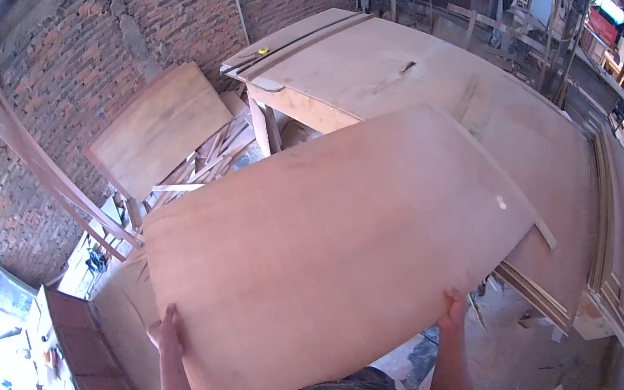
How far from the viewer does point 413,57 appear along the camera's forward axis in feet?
4.176

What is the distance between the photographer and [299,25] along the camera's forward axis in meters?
1.584

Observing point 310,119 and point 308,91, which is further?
point 310,119

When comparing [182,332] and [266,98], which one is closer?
[182,332]

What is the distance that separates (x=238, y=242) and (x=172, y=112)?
189.8cm

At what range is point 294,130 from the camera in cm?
209.4

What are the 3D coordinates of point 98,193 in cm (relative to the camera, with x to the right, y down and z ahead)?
(-213.1, -4.8, 185.1)

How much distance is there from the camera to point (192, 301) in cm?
53.1

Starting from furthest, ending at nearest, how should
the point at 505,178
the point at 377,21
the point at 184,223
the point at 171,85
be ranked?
the point at 171,85
the point at 377,21
the point at 505,178
the point at 184,223

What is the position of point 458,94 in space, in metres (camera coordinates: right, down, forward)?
(0.745, -0.524, 1.060)

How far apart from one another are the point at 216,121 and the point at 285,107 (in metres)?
1.048

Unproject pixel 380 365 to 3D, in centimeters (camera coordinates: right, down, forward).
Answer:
(36.3, 89.0, 107.1)

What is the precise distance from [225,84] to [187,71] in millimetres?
533

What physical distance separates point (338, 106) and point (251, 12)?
77.64 inches

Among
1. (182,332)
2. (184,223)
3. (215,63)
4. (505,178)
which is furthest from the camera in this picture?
(215,63)

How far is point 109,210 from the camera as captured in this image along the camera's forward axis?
71.90 inches

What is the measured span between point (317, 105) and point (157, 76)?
1660mm

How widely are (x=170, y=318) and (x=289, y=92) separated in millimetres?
1136

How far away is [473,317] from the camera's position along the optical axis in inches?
46.80

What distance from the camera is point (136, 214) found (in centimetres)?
181.3

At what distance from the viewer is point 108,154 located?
5.649ft

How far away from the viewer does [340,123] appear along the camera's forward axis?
111.8 cm
